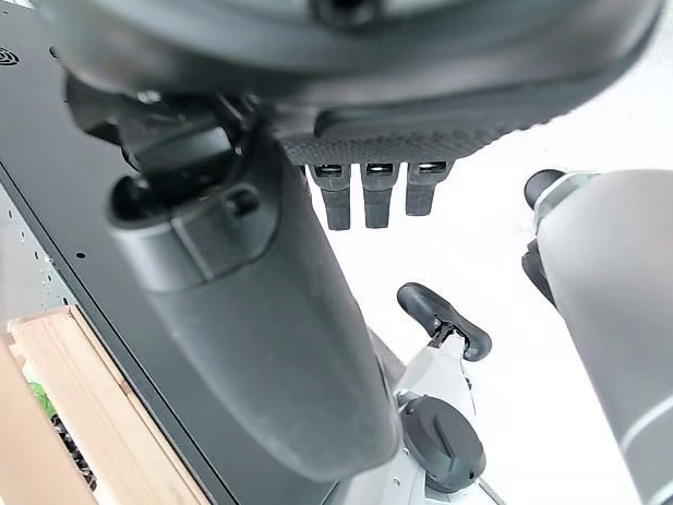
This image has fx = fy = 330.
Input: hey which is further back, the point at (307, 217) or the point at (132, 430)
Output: The point at (132, 430).
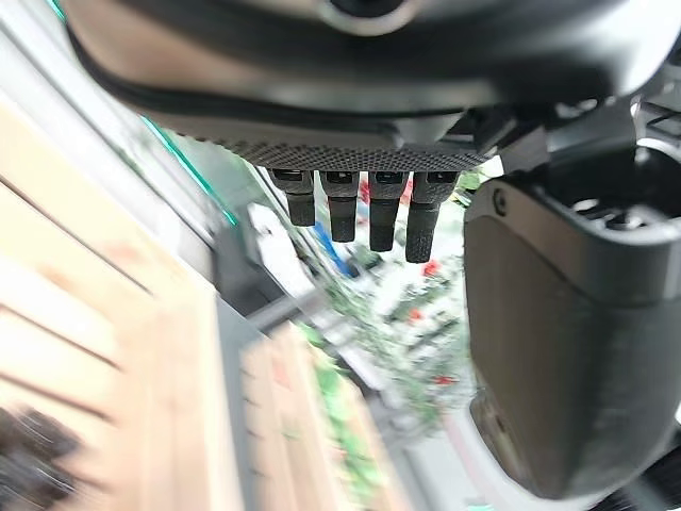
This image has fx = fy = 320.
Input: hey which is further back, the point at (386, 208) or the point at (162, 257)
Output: The point at (162, 257).
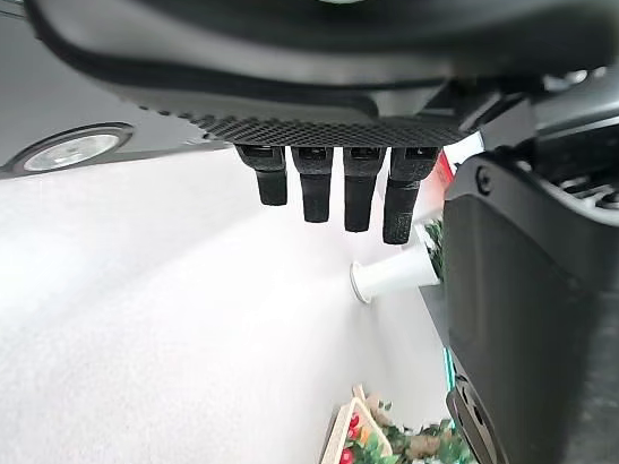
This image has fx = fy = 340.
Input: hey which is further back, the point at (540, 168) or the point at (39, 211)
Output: The point at (39, 211).
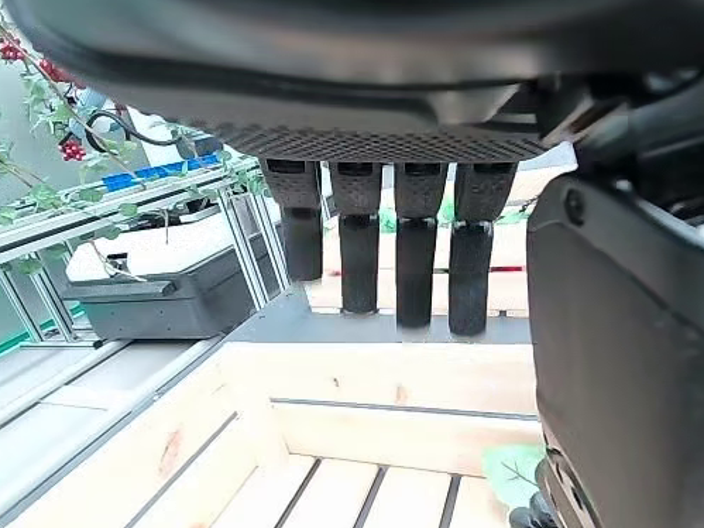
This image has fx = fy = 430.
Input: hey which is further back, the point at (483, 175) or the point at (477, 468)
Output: The point at (477, 468).
